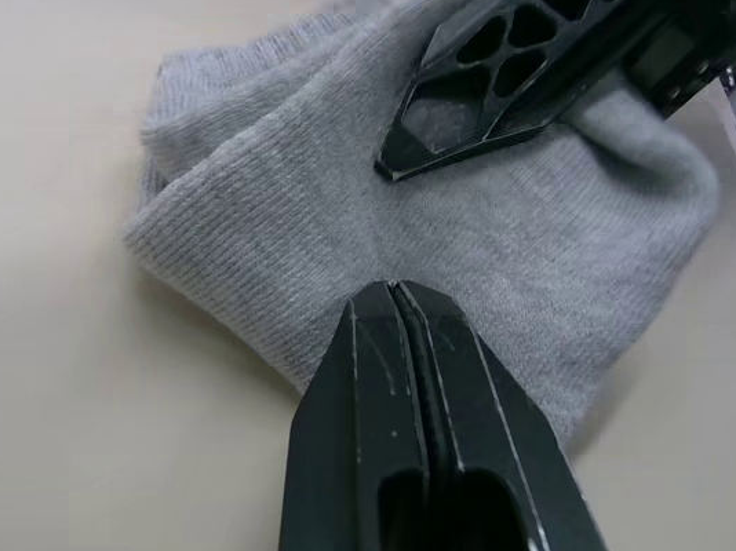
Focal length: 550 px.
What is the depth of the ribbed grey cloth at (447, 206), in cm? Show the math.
Physical size ≈ 10.5 cm
Edges: (244, 46), (626, 348)
Apparent size = √((626 − 244)² + (348 − 46)²) = 487 px
Depth = focal length × physical size / apparent size = 550 × 10.5 / 487 = 11.9 cm
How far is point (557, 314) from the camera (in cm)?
10.0
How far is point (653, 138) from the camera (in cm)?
12.0
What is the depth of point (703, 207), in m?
0.112
